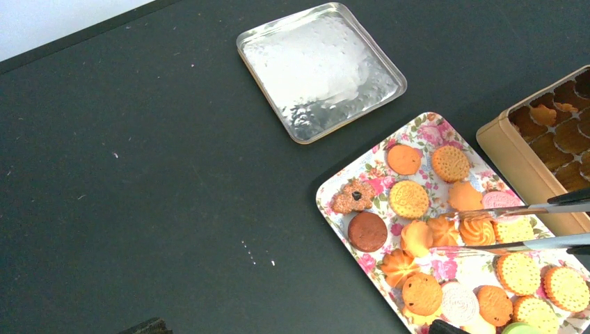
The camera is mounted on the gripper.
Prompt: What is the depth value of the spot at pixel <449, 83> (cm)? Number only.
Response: 43.7

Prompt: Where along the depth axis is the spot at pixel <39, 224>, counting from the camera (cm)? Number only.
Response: 32.8

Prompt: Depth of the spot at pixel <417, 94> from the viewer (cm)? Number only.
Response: 42.7

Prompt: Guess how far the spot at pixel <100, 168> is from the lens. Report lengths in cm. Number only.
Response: 35.4

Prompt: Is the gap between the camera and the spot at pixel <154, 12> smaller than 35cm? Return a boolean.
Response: False

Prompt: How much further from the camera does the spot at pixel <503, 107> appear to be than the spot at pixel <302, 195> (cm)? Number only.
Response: 6.8

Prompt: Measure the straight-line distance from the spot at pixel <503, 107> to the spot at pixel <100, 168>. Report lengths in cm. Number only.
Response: 54.1

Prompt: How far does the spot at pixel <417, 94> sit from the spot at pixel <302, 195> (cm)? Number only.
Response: 22.2

